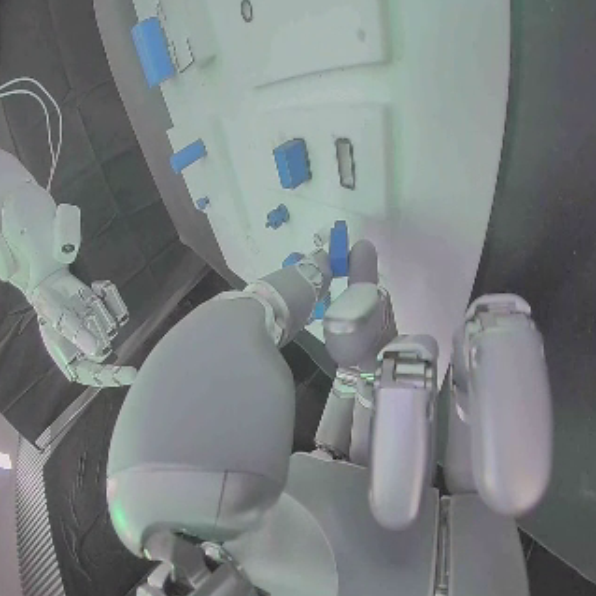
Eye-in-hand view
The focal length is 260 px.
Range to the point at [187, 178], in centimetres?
Roughly 32.6 centimetres.
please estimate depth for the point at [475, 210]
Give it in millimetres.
Somewhere near 96 millimetres.
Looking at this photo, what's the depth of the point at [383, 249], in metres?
The depth is 0.155 metres.
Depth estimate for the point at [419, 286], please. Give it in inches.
About 5.8 inches from the camera.
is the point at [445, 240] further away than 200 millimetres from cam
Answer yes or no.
no
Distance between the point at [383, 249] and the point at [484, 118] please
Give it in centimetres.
About 8.9 centimetres.
